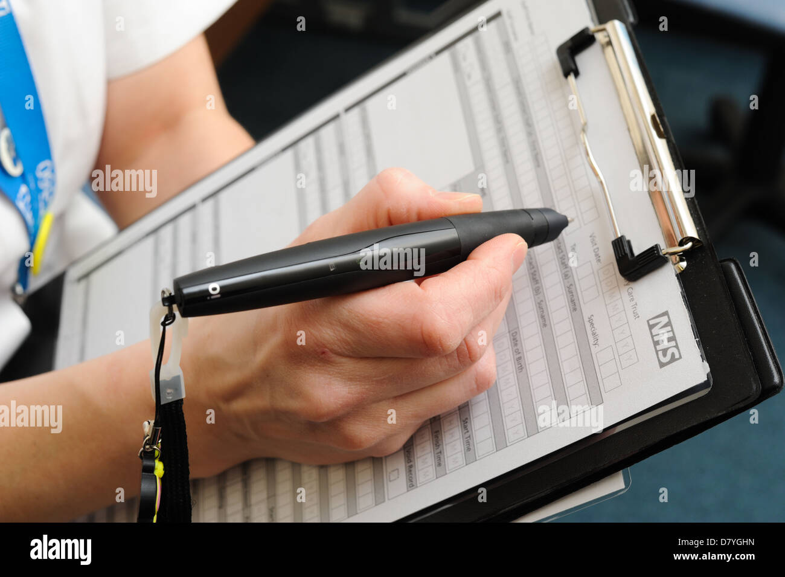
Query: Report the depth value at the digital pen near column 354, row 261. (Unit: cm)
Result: Estimated at 37.0 centimeters.
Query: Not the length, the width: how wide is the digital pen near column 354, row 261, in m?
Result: About 0.021 meters, judging by the image.
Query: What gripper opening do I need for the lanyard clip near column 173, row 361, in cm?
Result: 1.2 centimeters or so.
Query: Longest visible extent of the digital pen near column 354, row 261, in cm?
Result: 15.4 centimeters.
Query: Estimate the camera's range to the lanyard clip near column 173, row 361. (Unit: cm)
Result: The camera is 39.1 centimeters from the lanyard clip near column 173, row 361.
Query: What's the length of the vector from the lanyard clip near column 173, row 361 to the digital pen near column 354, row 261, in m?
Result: About 0.084 meters.
